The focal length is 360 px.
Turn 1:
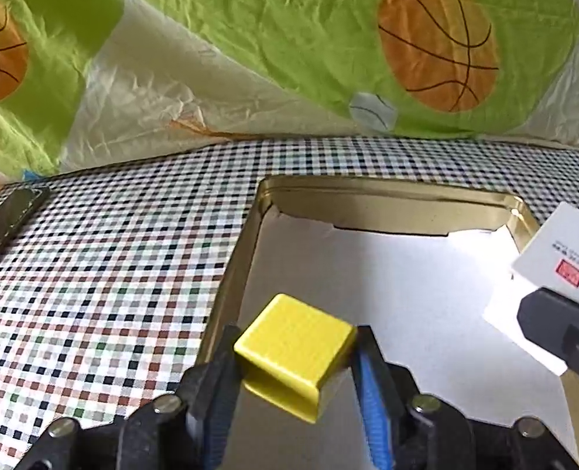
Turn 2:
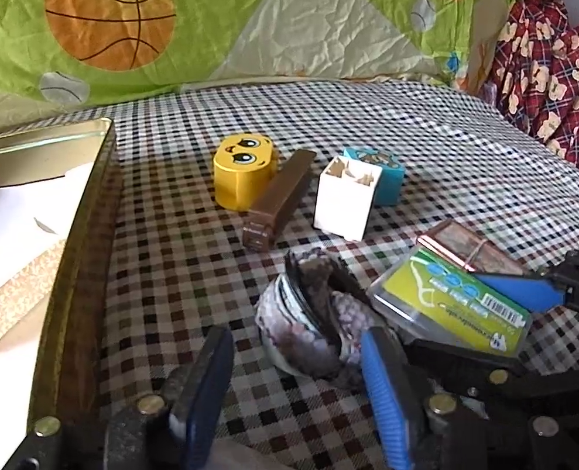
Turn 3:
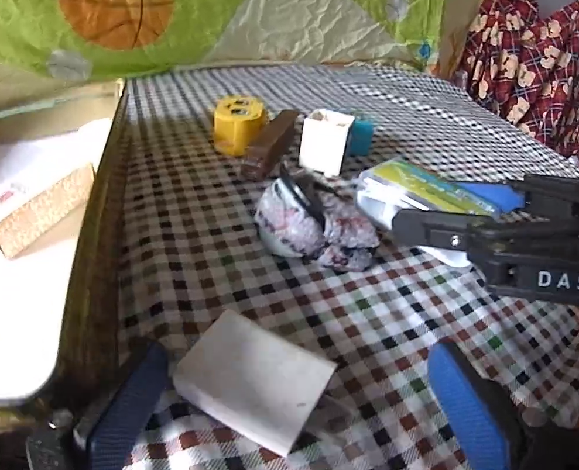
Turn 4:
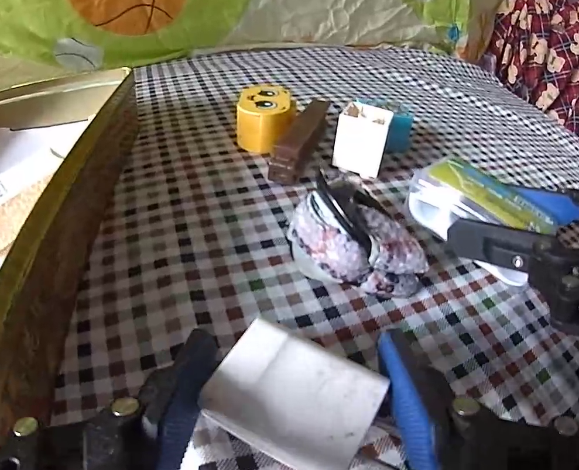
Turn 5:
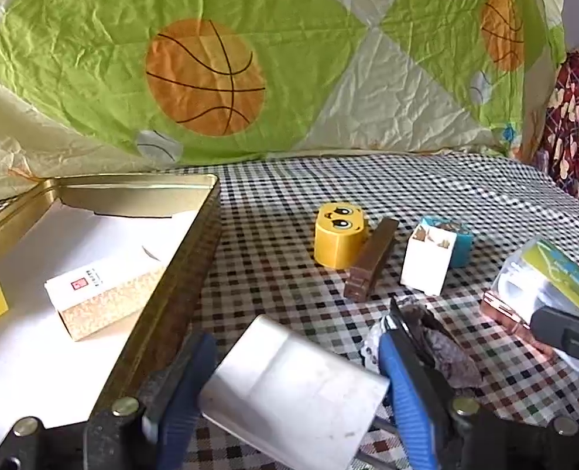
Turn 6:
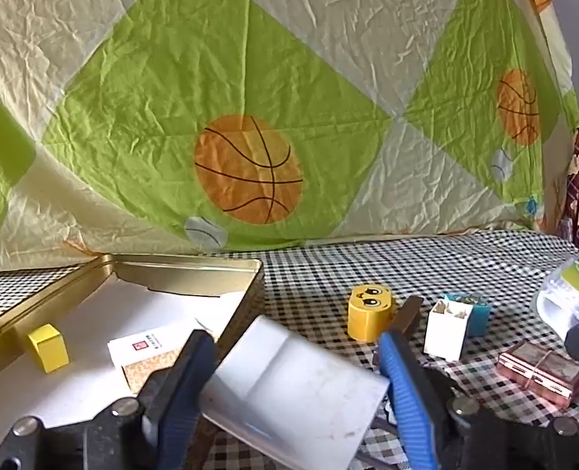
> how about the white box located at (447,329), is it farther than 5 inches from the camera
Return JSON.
{"result": true}
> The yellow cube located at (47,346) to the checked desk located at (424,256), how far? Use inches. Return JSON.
{"result_in": 19.2}
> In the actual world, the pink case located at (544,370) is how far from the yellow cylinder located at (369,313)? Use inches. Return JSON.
{"result_in": 6.0}
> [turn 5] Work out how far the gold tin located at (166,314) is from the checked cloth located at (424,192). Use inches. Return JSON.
{"result_in": 14.5}
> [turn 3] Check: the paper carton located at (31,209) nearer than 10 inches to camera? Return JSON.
{"result": true}
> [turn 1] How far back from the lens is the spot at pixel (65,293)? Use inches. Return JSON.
{"result_in": 9.1}
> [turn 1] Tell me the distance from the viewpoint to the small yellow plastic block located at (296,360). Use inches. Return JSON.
{"result_in": 3.8}
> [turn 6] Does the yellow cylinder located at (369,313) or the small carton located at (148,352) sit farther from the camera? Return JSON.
{"result": "yellow cylinder"}
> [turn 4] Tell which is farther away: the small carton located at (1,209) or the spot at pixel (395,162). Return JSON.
{"result": "spot at pixel (395,162)"}
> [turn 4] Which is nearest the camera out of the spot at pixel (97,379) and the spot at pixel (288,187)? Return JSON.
{"result": "spot at pixel (97,379)"}
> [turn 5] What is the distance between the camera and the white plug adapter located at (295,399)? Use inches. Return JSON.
{"result_in": 3.6}
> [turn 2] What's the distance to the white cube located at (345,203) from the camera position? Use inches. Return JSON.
{"result_in": 8.0}
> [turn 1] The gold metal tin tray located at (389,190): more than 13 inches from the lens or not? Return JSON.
{"result": false}
